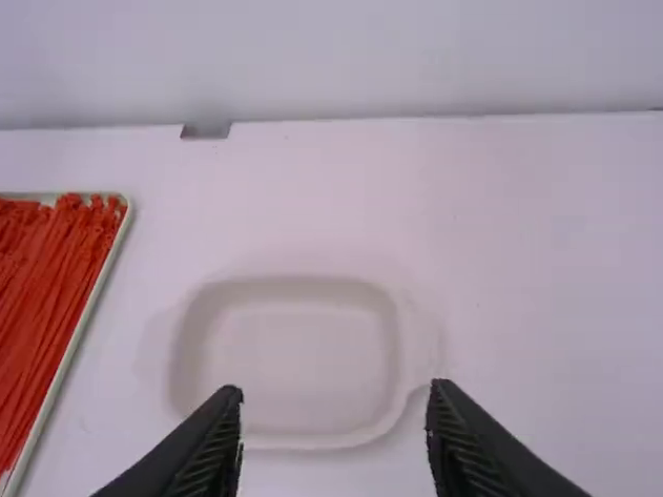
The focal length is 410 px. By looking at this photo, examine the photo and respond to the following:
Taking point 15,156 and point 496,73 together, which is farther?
point 15,156

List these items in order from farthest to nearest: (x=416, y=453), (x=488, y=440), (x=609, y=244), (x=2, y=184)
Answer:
(x=2, y=184)
(x=609, y=244)
(x=416, y=453)
(x=488, y=440)

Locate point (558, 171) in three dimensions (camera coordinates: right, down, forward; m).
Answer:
(0.252, -0.085, 0.453)

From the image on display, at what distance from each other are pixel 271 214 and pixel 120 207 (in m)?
0.174

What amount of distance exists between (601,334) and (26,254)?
56.3cm

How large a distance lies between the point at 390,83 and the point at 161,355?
15.58 inches

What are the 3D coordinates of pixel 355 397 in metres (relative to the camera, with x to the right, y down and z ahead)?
(0.019, 0.120, 0.330)

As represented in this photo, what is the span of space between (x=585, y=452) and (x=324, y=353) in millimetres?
210

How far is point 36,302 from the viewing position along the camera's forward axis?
400mm

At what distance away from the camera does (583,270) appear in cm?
38.1

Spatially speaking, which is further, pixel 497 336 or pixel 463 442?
pixel 497 336

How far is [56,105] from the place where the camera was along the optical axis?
1.859 ft

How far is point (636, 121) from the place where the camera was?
48.9cm

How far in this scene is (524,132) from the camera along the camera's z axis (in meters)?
0.492

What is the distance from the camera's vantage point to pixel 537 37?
0.446 m

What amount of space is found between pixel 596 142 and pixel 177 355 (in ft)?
1.646

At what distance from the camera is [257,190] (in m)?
0.473

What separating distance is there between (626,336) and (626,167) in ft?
0.686

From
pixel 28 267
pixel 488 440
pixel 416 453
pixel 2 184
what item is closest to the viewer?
pixel 488 440

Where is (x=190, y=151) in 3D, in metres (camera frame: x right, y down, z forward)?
(-0.178, -0.122, 0.522)

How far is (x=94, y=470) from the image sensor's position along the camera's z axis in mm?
319

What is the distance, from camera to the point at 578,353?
0.337 metres

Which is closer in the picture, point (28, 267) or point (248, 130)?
point (28, 267)
